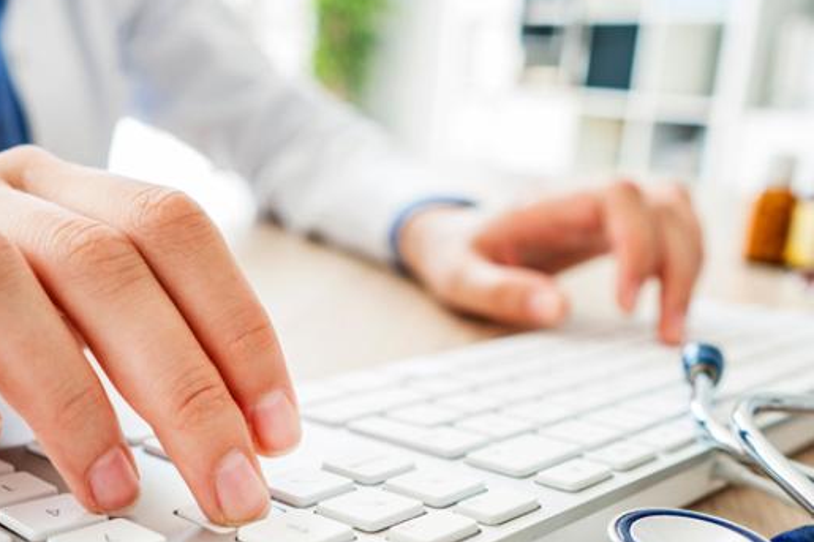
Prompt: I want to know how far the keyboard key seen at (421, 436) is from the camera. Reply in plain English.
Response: The distance between the camera and the keyboard key seen at (421, 436) comes out to 31.1 centimetres.

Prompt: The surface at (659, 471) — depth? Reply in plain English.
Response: The range from the camera to the surface at (659, 471) is 29.7 centimetres.

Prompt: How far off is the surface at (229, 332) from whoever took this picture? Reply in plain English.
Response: Relative to the camera, the surface at (229, 332) sits at a depth of 29.0 centimetres.

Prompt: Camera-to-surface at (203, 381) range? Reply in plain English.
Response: The depth at the surface at (203, 381) is 27.8 centimetres.

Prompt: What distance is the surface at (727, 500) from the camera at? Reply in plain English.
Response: Relative to the camera, the surface at (727, 500) sits at a depth of 31.3 centimetres.

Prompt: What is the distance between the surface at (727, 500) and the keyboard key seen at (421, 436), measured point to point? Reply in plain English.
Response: Taking depth into account, the surface at (727, 500) and the keyboard key seen at (421, 436) are 7.1 centimetres apart.

